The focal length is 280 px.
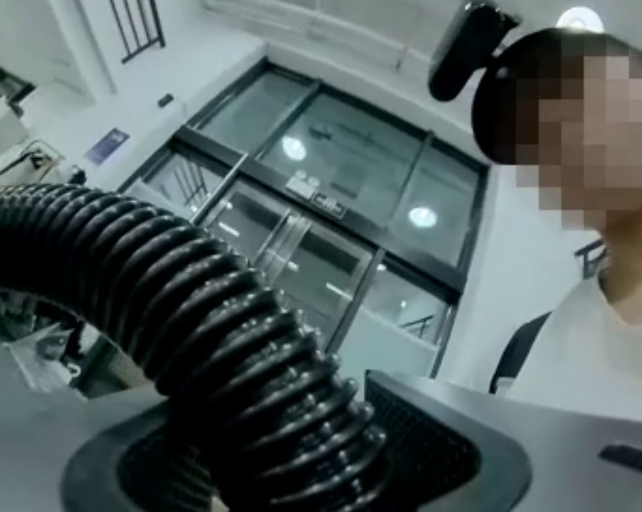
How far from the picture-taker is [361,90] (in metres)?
3.44

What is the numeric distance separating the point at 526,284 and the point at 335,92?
10.880 ft

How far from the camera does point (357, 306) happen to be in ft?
8.31

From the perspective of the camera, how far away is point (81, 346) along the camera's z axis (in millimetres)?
2130

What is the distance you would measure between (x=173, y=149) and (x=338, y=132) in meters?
2.04

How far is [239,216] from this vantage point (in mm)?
2699

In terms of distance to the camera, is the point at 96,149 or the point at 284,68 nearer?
the point at 96,149

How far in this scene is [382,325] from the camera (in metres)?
2.58

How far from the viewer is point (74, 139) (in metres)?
2.33

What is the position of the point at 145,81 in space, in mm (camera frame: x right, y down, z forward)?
(-2138, -2145, 2748)

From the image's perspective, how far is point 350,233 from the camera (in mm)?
2770

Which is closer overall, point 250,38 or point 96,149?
point 96,149

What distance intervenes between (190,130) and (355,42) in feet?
7.84

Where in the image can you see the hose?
[190, 308]

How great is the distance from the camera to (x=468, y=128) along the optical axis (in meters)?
3.24

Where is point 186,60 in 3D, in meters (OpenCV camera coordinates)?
(-1.716, -2.539, 2.970)

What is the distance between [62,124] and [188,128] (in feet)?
5.19
